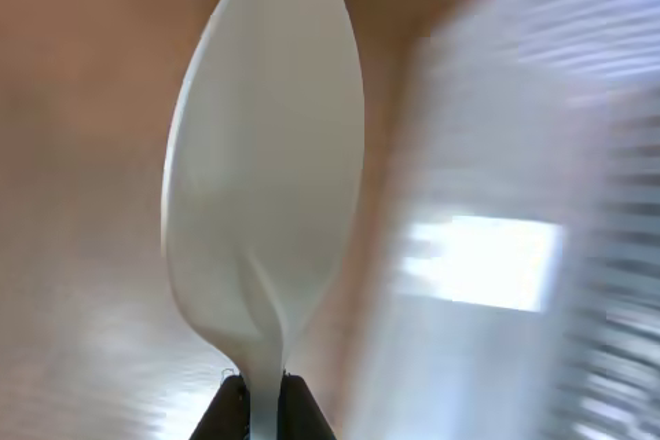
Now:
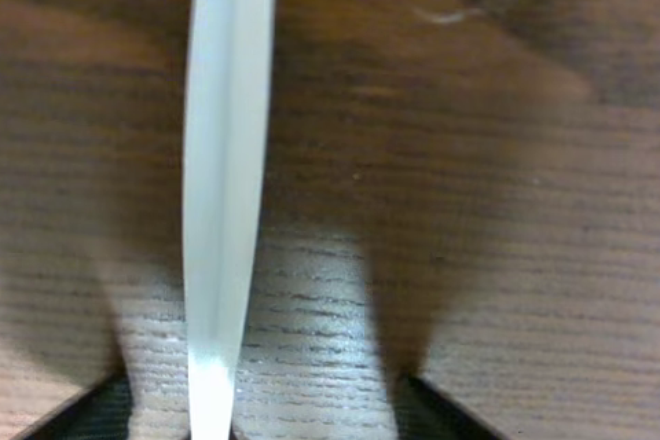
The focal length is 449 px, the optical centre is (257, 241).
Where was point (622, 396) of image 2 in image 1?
[57, 251]
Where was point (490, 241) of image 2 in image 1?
out of view
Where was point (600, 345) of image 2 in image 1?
[38, 219]
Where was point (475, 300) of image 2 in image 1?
out of view
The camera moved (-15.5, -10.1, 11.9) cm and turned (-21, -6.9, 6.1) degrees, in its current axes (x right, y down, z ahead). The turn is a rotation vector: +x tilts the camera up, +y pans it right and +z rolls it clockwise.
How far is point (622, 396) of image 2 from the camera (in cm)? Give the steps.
In image 1: (57, 251)
Lens distortion: small
Without the rotation = (57, 251) rotated by (21, 6.9, -6.1) degrees = (104, 103)
Disparity in x = 104 - 622 = -518 px
Pixels from centre = 104 - 257 = -153 px
Depth = (focal length × move right - pixels from centre × move ahead) / disparity = (449 × (-15.5) - (-153) × 11.9) / (-518) = (-6959.5 - (-1820.7)) / (-518) = -5138.8 / (-518) = 9.9 cm
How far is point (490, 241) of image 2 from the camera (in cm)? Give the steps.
In image 1: out of view, so can't triangulate
Depth by eye ≈ 7.8 cm
